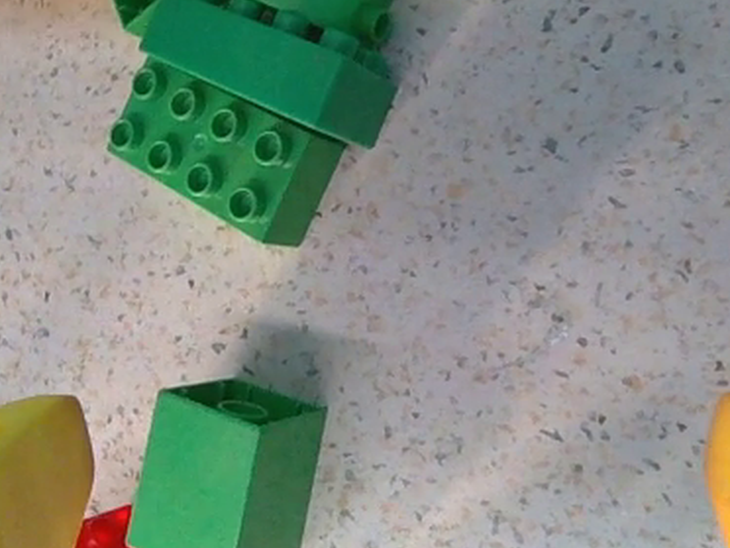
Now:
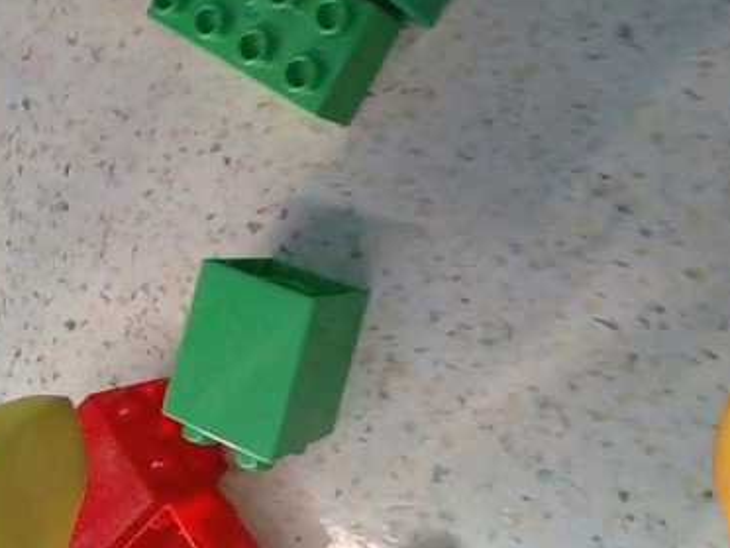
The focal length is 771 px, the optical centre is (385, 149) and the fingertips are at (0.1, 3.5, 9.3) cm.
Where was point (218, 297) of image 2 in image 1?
[173, 428]
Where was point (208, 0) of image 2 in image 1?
[160, 136]
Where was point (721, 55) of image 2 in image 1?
[640, 163]
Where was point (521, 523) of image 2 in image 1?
out of view
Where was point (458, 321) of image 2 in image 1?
[411, 436]
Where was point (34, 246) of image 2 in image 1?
[18, 372]
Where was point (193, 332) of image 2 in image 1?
[151, 463]
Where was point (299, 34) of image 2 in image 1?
[241, 166]
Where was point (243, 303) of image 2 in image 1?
[197, 433]
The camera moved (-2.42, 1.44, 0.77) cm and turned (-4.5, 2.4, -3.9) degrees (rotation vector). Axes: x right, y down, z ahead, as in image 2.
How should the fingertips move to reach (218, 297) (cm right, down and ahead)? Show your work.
Match in image 1: (173, 428)
Lens distortion: small
Without the rotation = (173, 428) rotated by (4.5, -2.4, 3.9) degrees = (127, 349)
Shift in x = 127 - 218 = -91 px
Pixels from centre = 127 - 385 = -258 px
Depth = (focal length · move right - pixels from centre · move ahead) / shift = (771 · (-2.42) - (-258) · 0.77) / (-91) = (-1865.82 - (-198.66)) / (-91) = -1667.16 / (-91) = 18.3 cm
Right of the camera = (x - centre x) · depth / focal length = (218 - 385) · 18.3 / 771 = -4.0 cm
Down from the camera = (y - centre y) · depth / focal length = (297 - 149) · 18.3 / 771 = 3.5 cm
From the fingertips = (right, down, depth) - fingertips = (-4.0, 3.5, 18.3) - (0.1, 3.5, 9.3) = (-4.1, 0.0, 9.0) cm
Between the fingers? no
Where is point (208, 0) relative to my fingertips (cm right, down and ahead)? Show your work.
Match in image 1: (160, 136)
Lens distortion: small
Without the rotation = (160, 136) rotated by (4.5, -2.4, 3.9) degrees = (127, 58)
Shift in x = 127 - 208 = -81 px
Pixels from centre = 127 - 385 = -258 px
Depth = (focal length · move right - pixels from centre · move ahead) / shift = (771 · (-2.42) - (-258) · 0.77) / (-81) = (-1865.82 - (-198.66)) / (-81) = -1667.16 / (-81) = 20.6 cm
Right of the camera = (x - centre x) · depth / focal length = (208 - 385) · 20.6 / 771 = -4.7 cm
Down from the camera = (y - centre y) · depth / focal length = (0 - 149) · 20.6 / 771 = -4.0 cm
From the fingertips = (right, down, depth) - fingertips = (-4.7, -4.0, 20.6) - (0.1, 3.5, 9.3) = (-4.8, -7.5, 11.3) cm
Between the fingers? no
